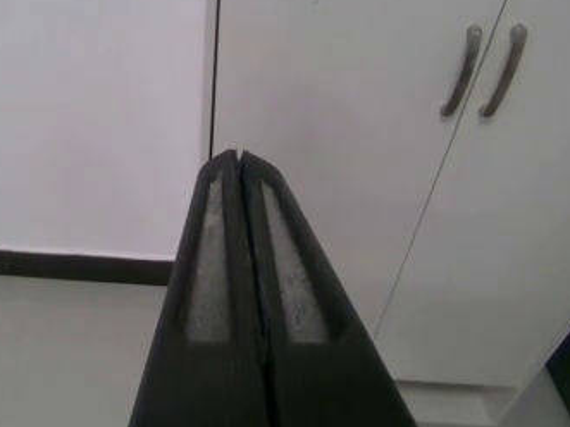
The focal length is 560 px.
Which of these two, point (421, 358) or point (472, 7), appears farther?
point (421, 358)

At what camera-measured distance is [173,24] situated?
2.258ft

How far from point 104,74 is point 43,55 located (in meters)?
0.08

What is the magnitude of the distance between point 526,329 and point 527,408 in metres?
0.29

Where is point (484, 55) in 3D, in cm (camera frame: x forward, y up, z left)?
(48.1, 12.7, -15.7)

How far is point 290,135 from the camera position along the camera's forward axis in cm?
51.2

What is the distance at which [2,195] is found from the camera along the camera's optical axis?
855 millimetres

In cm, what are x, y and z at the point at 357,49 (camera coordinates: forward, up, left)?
(46.2, 13.1, -5.6)

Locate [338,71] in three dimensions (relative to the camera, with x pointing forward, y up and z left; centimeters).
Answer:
(47.3, 11.7, -4.2)

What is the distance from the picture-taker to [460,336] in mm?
747

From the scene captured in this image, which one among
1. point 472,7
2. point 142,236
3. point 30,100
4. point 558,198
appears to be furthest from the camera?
point 142,236

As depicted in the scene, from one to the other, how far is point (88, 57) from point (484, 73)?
1.569 feet

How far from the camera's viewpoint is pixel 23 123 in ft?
2.51

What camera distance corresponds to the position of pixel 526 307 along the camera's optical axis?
704 mm

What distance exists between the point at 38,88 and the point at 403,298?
54.6 cm

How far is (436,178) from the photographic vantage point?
56.8 cm

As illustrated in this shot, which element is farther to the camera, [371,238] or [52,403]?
[52,403]

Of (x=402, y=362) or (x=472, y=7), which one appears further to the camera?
(x=402, y=362)

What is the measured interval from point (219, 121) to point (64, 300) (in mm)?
611

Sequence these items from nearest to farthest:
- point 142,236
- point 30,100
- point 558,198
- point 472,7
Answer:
1. point 472,7
2. point 558,198
3. point 30,100
4. point 142,236

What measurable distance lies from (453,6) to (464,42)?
0.111 ft

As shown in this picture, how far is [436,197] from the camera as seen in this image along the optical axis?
58.4 cm

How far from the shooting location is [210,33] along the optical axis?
0.43m
